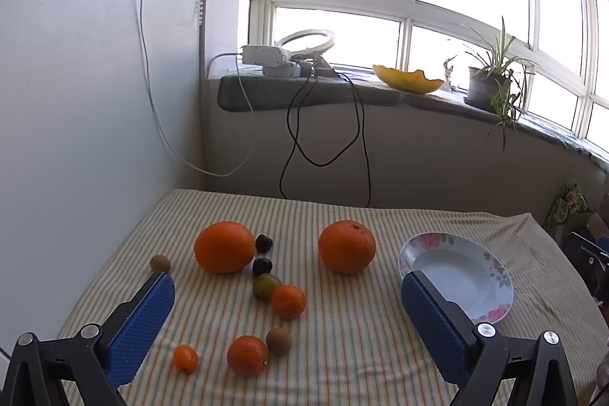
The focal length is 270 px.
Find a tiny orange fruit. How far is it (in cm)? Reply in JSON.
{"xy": [288, 302], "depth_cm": 26.2}
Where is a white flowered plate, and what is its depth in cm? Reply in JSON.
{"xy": [465, 272], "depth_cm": 31.9}
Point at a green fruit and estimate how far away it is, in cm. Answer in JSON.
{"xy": [266, 284], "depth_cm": 28.8}
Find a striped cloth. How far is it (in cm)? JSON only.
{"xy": [358, 393], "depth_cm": 19.2}
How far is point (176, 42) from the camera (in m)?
0.43
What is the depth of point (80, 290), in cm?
25.3
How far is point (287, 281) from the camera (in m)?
0.32
